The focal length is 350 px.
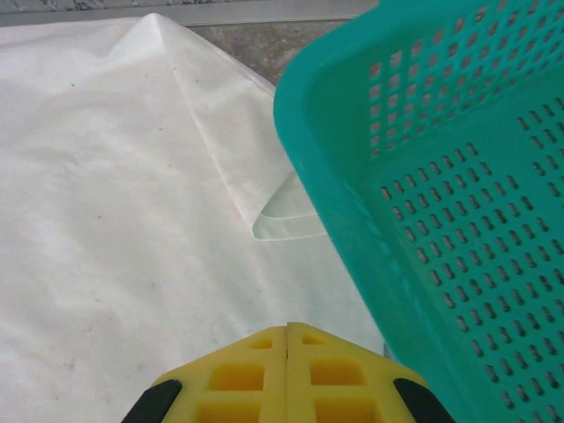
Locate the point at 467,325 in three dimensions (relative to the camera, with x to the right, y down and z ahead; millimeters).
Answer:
(110, 68, 203)

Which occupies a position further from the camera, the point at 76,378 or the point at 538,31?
the point at 76,378

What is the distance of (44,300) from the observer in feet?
0.805

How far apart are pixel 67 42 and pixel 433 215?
32.2cm

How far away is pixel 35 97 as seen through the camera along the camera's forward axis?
282 mm

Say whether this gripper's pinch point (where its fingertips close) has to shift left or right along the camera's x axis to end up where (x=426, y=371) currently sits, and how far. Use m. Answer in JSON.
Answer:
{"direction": "right", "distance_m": 0.045}

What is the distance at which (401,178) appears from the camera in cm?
22.4

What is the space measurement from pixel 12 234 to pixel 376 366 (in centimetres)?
29.6

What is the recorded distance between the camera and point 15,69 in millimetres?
290

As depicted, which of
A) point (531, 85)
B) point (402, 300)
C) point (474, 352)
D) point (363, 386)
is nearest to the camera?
point (363, 386)

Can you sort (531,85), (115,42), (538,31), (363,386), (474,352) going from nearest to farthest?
(363,386) < (538,31) < (474,352) < (531,85) < (115,42)

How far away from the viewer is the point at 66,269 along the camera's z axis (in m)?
0.248

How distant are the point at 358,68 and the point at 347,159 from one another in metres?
0.063

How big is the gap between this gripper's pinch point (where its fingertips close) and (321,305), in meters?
0.130

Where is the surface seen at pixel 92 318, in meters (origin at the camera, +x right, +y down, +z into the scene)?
(-0.133, 0.074, 0.238)

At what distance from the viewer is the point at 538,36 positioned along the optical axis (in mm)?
182

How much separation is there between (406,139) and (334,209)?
11.9cm

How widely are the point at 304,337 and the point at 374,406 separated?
0.089 ft

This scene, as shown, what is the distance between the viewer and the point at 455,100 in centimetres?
20.4

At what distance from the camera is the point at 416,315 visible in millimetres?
116

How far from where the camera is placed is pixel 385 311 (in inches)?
4.52

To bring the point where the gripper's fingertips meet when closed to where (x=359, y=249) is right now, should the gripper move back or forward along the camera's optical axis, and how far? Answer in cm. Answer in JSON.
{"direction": "forward", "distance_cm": 2.6}

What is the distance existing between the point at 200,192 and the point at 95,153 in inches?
3.66

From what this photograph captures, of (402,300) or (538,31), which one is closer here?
(402,300)

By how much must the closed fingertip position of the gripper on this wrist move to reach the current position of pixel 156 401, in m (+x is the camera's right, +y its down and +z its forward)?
(-0.023, -0.003, -0.036)

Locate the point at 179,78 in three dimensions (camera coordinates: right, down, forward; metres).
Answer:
(-0.081, -0.104, 0.267)

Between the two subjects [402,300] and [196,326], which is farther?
[196,326]
